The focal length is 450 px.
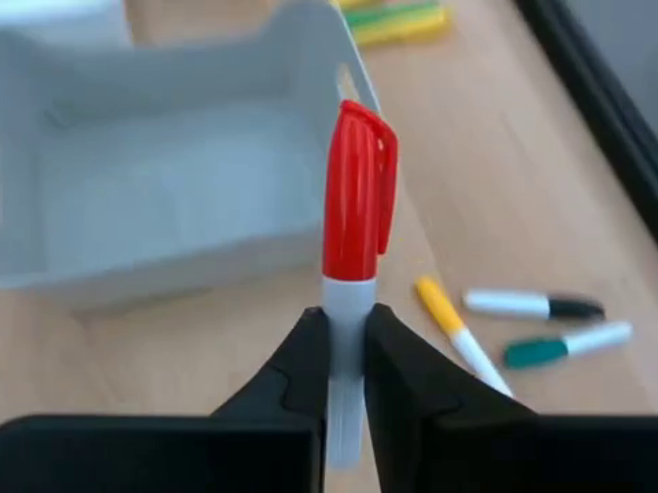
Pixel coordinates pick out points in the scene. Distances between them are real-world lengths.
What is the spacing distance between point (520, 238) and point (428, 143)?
3.58 inches

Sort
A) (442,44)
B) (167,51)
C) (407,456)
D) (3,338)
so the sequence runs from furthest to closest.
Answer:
(442,44) → (167,51) → (3,338) → (407,456)

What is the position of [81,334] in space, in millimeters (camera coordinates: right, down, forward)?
(-136, 49, 233)

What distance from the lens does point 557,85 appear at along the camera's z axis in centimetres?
36.0

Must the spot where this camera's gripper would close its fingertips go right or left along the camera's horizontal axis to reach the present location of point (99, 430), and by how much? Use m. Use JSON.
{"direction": "left", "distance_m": 0.020}

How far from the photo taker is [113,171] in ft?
0.906

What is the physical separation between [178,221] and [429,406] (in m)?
0.237

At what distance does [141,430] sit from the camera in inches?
1.32

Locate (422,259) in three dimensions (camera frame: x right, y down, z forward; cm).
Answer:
(5.9, 0.8, 28.9)

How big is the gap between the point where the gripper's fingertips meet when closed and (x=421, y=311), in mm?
175

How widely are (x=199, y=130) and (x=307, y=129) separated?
0.246ft

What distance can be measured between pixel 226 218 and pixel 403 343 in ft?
0.687

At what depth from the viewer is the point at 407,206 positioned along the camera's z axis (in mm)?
302

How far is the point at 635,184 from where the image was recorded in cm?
33.0

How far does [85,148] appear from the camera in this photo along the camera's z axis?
0.280 meters

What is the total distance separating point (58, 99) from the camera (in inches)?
10.56

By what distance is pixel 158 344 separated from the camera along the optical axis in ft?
0.788

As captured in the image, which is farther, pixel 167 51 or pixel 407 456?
pixel 167 51

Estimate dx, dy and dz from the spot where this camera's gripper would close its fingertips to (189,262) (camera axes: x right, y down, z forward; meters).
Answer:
(-0.071, -0.012, 0.107)

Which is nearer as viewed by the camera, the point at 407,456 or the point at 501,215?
the point at 407,456

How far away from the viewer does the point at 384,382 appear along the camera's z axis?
0.078m

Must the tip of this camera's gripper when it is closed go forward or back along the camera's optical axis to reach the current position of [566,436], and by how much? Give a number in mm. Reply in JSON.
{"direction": "back", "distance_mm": 74}

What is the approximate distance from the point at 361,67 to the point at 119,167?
0.536 ft

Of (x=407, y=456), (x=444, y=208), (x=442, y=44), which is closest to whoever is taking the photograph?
(x=407, y=456)

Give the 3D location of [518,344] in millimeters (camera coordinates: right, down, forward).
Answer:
(113, 59, 273)

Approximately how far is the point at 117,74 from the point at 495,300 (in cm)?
27.4

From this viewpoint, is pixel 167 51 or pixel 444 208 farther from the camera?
pixel 444 208
